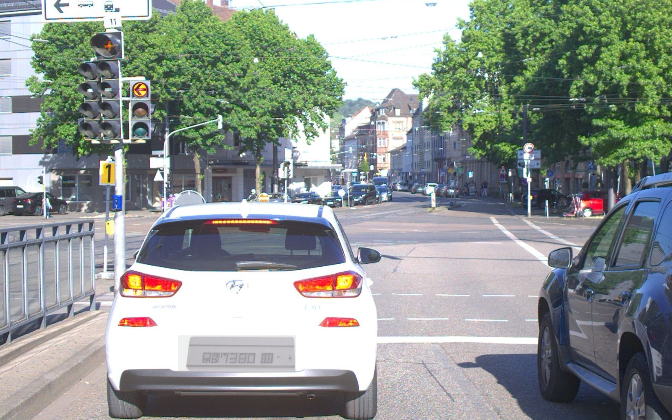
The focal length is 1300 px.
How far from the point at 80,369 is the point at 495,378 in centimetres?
345

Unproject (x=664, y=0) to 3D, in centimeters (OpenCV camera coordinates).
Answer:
(1632, -1032, 6468)

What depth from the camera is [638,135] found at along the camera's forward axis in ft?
218

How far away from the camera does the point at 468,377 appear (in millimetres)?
10980

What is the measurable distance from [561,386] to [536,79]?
6721 cm

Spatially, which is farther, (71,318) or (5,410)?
(71,318)

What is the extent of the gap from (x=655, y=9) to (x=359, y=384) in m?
59.9

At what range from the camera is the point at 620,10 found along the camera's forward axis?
65.7m

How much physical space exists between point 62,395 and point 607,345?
395 centimetres

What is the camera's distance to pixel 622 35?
65.3 metres

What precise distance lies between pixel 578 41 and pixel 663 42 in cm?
510

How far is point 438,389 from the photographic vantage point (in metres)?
10.4

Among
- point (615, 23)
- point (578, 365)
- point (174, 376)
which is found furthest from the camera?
point (615, 23)

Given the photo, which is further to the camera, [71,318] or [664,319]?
[71,318]

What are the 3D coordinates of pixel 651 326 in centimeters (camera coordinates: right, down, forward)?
(162, 59, 668)

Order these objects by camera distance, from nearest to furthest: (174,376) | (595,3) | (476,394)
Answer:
1. (174,376)
2. (476,394)
3. (595,3)

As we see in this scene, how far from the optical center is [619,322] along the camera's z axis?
309 inches

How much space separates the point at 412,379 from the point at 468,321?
17.0 ft

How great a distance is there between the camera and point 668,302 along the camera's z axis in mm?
6852

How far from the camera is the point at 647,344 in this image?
278 inches

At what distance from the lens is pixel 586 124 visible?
7878 cm

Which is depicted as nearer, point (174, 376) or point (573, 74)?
point (174, 376)

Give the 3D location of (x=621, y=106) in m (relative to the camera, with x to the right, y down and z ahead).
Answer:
(14.71, -5.28, 67.13)
